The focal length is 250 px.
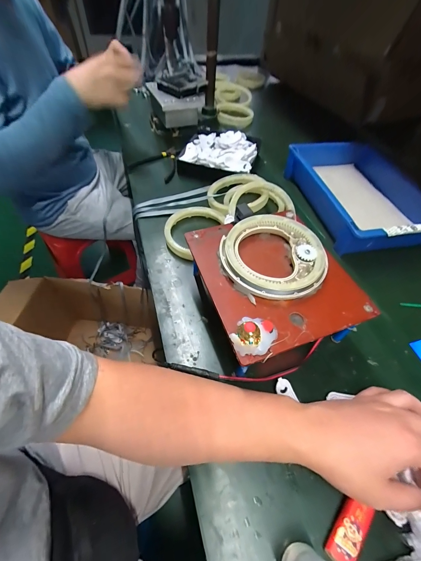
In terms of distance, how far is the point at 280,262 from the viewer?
13.14 inches

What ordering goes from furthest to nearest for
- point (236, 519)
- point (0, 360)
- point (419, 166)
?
point (419, 166) → point (236, 519) → point (0, 360)

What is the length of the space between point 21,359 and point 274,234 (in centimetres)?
31.6

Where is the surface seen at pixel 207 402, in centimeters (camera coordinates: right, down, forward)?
(-0.3, 12.4, 25.3)

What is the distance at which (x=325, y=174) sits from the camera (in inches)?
23.77

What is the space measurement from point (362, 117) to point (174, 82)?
603 millimetres

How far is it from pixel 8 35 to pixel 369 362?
0.844m

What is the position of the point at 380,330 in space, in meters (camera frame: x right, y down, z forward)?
(0.253, 0.075, 0.372)

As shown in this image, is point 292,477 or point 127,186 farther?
point 127,186

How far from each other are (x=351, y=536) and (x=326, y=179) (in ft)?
2.055

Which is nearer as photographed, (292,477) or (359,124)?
(292,477)

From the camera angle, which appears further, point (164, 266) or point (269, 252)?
point (164, 266)

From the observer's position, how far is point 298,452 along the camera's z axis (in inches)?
9.08

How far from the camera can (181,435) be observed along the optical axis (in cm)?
24.0

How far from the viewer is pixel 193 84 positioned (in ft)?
2.192

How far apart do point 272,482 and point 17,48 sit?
2.757 feet

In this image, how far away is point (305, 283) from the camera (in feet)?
0.932

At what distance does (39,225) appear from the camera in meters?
0.780

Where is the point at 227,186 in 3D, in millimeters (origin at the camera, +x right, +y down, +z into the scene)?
(38, -205, 543)

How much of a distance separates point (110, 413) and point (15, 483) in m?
0.135

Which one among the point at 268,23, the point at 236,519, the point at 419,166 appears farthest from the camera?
the point at 268,23

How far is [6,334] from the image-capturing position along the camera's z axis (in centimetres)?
20.6

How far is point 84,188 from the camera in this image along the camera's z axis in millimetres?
785
